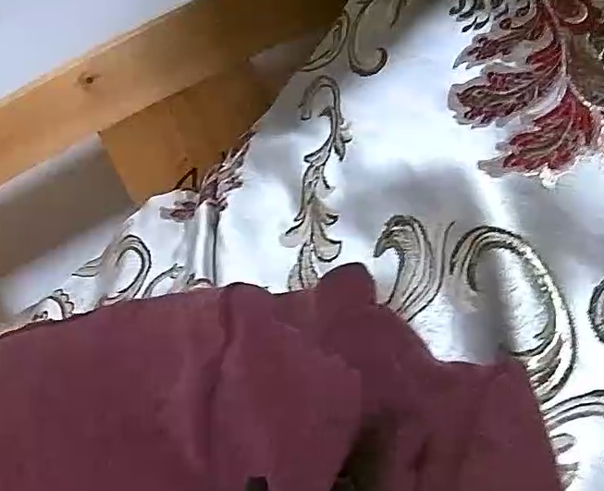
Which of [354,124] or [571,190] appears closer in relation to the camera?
[571,190]

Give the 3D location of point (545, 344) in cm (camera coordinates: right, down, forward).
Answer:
(7.5, 2.9, 20.0)

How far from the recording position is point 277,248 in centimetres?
33.1

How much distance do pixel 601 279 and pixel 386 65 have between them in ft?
0.575

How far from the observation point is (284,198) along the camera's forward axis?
34.8cm

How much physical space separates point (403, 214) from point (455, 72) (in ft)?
0.224

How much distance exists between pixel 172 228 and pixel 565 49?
0.848 ft

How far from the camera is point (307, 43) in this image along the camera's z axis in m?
0.471

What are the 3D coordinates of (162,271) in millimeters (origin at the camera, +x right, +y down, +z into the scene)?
(-81, 14, 392)

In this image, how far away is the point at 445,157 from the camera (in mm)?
266

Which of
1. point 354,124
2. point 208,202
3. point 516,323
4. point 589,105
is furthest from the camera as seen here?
point 208,202

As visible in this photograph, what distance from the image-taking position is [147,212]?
1.474 ft

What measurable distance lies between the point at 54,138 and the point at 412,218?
290mm

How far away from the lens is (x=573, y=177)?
23.2cm

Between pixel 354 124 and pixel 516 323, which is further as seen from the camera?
pixel 354 124

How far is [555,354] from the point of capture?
0.648 ft

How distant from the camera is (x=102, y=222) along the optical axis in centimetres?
50.9
